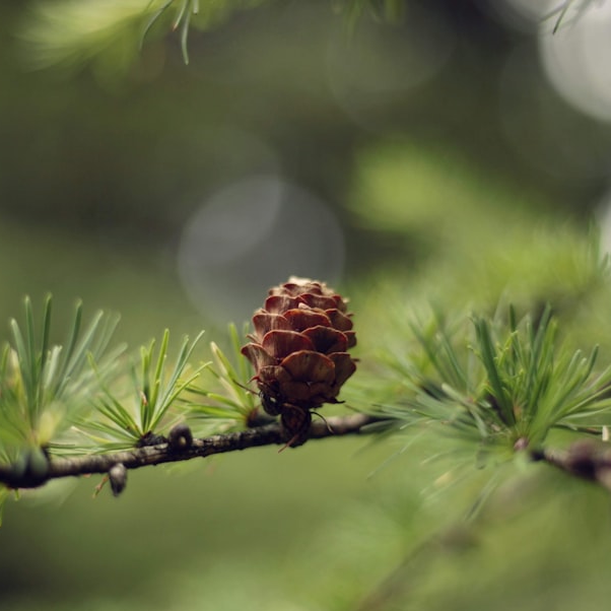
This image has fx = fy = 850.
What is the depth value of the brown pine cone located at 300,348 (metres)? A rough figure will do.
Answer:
0.15 m
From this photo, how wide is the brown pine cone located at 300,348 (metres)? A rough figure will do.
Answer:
0.02 m
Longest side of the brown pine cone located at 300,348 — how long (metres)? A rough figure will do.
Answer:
0.03 m
